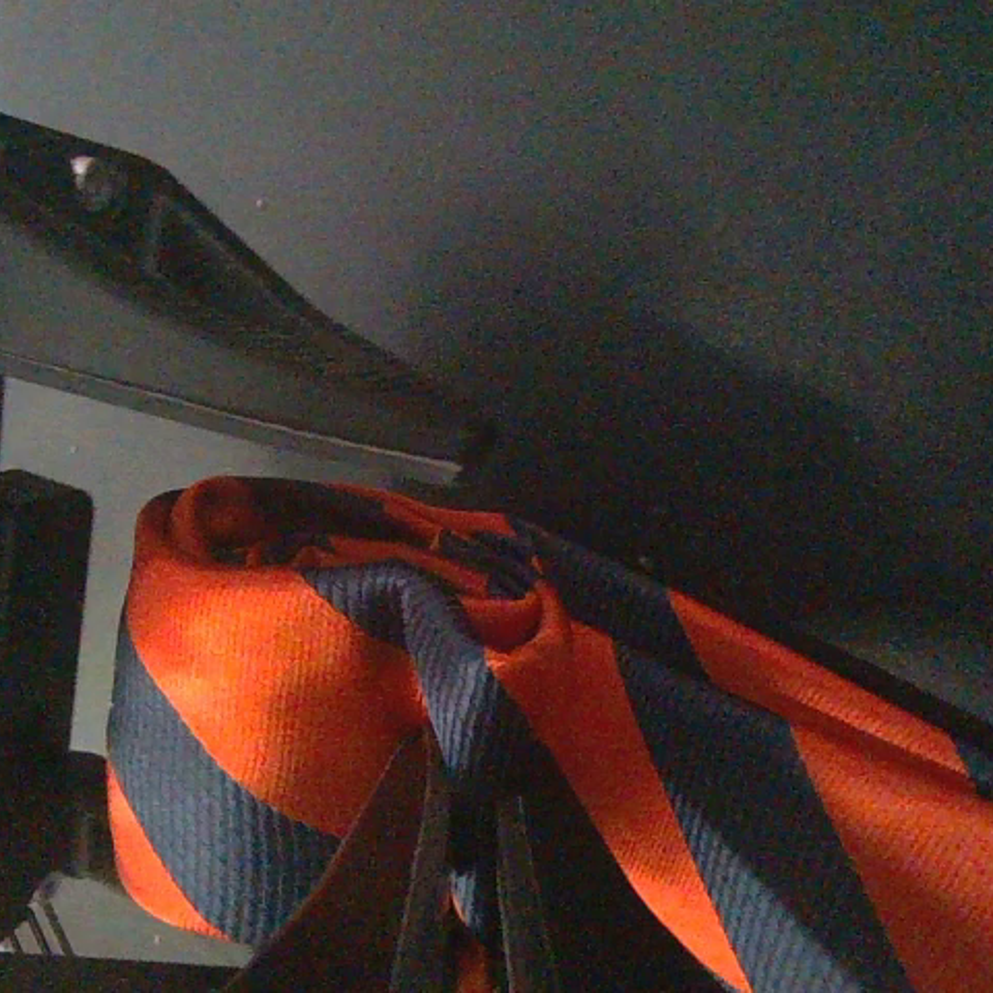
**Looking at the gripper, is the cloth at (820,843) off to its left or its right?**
Right

